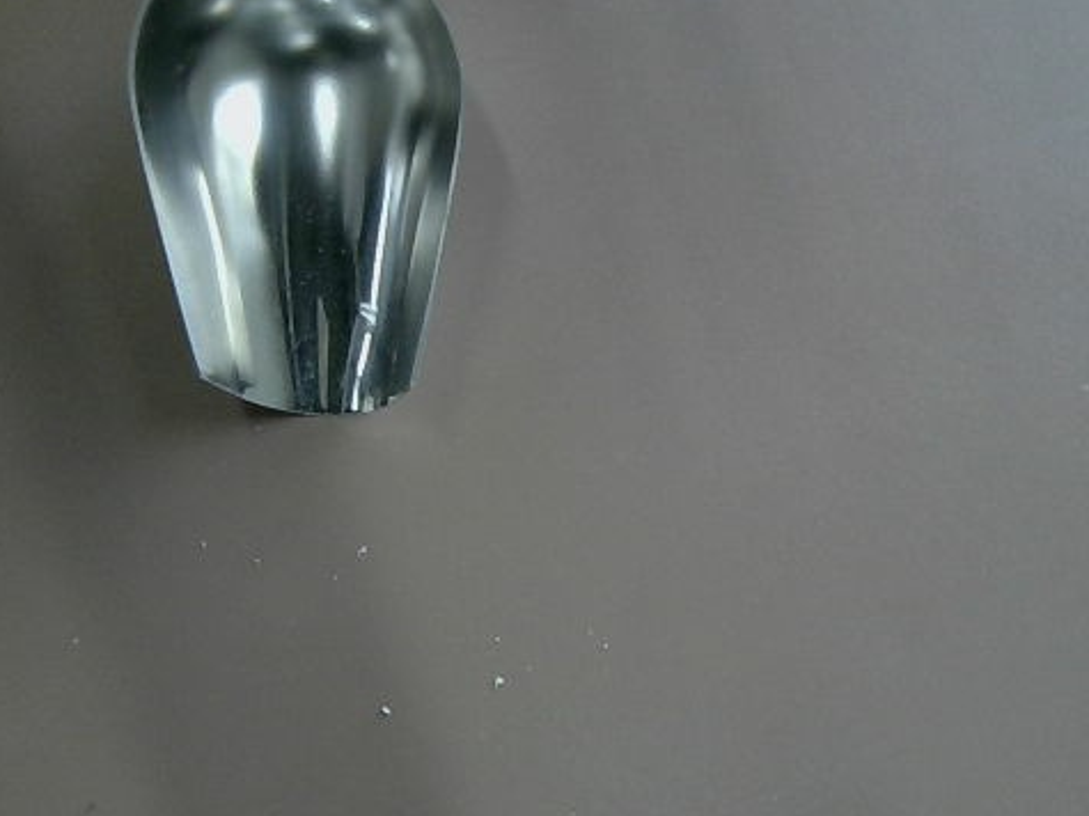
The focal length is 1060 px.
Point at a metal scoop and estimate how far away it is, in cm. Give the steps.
Pixel: (294, 53)
Opposite edges: (140, 147), (455, 147)
Span in the image = 455 - 140 = 315 px
Real span ≈ 9.3 cm
Distance from the camera = focal length · real span / span in the image = 1060 · 9.3 / 315 = 31.3 cm
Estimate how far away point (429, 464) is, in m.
0.36
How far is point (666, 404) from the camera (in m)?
0.36
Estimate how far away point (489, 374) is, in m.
0.36
